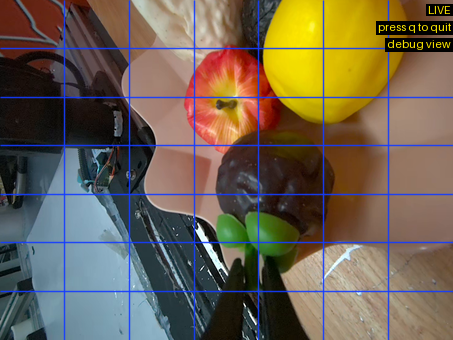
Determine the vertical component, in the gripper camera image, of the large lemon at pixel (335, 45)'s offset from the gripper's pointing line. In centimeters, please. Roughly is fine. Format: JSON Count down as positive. {"down_cm": -9}
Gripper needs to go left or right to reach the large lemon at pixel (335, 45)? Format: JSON {"answer": "right"}
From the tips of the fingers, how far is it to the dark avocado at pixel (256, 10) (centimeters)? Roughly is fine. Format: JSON {"answer_cm": 14}
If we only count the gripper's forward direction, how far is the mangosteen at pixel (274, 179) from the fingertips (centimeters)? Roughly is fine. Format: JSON {"answer_cm": 1}
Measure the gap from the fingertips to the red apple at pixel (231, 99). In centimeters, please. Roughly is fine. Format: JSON {"answer_cm": 9}
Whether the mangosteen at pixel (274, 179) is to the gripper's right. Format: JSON {"answer": true}
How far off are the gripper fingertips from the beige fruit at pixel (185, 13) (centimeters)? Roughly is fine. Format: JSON {"answer_cm": 14}
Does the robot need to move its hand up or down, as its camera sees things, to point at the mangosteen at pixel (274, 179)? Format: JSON {"answer": "up"}
